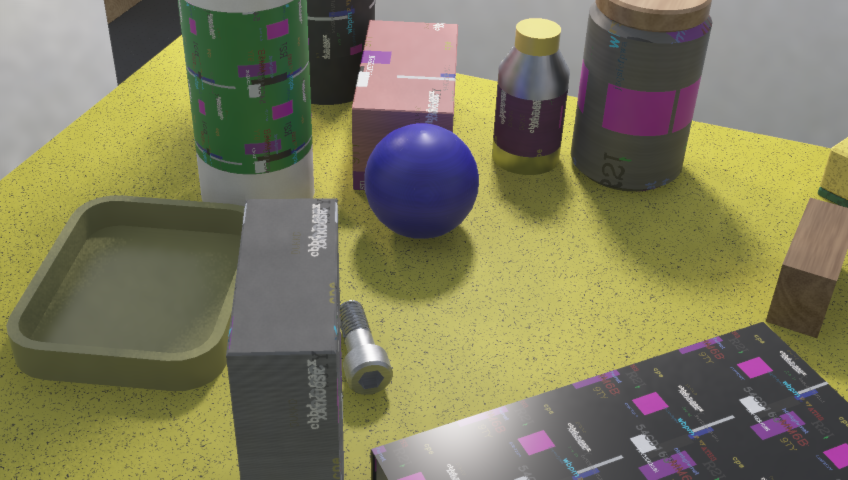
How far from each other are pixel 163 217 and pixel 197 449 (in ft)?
0.622

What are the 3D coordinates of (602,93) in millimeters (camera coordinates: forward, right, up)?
(699, 117, 96)

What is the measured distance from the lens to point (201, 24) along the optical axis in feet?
2.011

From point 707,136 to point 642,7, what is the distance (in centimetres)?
17.5

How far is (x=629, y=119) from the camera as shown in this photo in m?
0.698

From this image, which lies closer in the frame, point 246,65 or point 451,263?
point 246,65

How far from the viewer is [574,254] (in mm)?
679

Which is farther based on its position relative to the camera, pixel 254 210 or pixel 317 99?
pixel 317 99

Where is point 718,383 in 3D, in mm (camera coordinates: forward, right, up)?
(555, 154, -75)

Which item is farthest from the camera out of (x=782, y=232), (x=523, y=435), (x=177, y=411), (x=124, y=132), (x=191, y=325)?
(x=124, y=132)

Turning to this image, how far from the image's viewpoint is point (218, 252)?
66.5cm

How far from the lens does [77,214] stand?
0.660m

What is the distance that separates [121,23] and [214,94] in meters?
1.845

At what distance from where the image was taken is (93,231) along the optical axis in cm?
67.6

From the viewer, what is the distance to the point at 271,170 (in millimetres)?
671

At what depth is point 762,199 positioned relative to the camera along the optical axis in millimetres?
734

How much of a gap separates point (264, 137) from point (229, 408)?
178 millimetres
